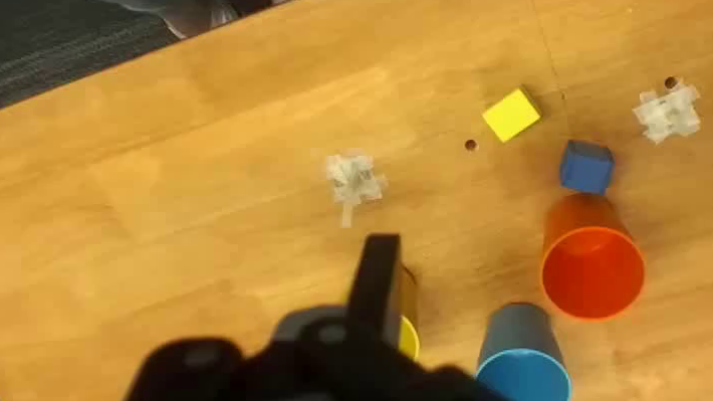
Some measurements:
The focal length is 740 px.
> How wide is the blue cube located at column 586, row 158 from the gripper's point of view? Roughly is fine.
Close to 4 centimeters.
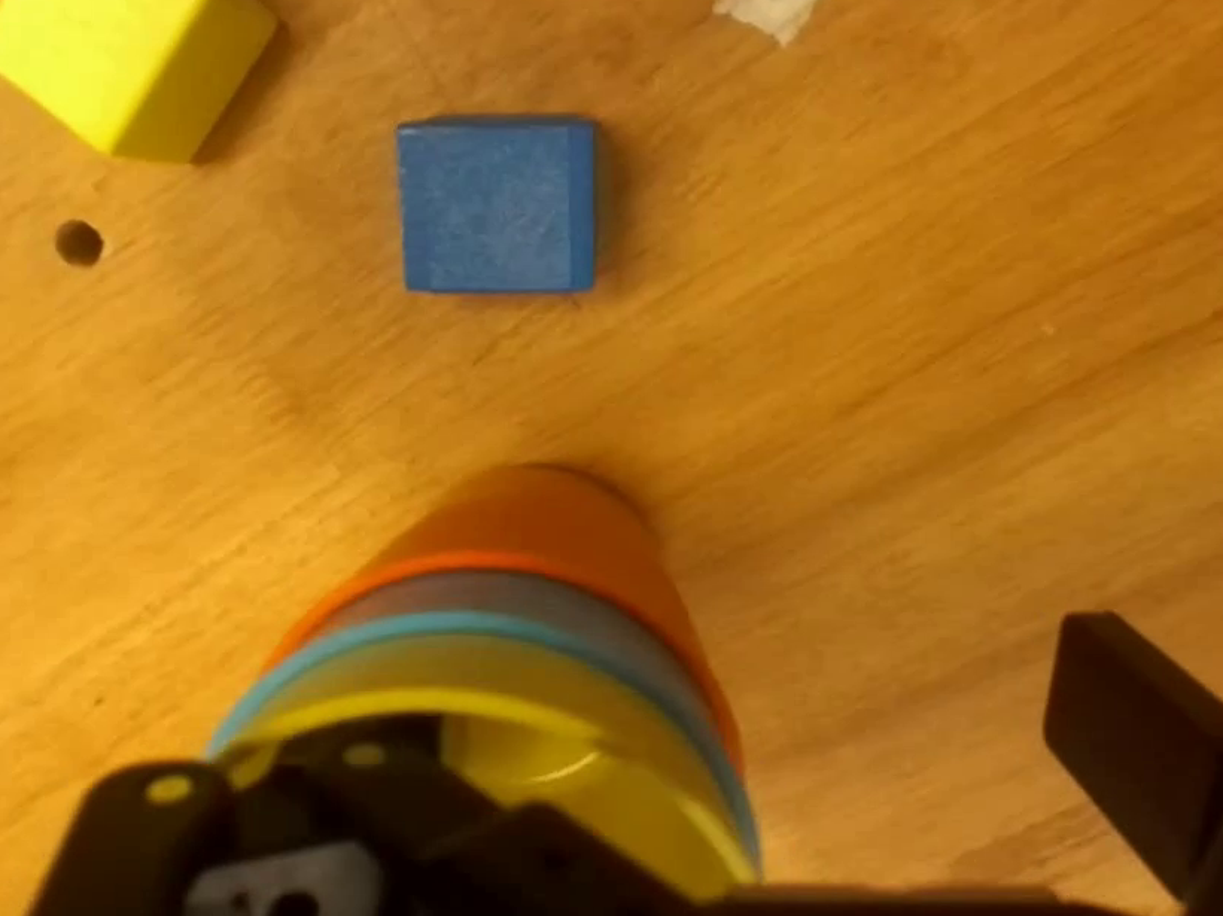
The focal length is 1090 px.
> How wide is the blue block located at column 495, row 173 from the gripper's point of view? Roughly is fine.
Close to 3 centimeters.
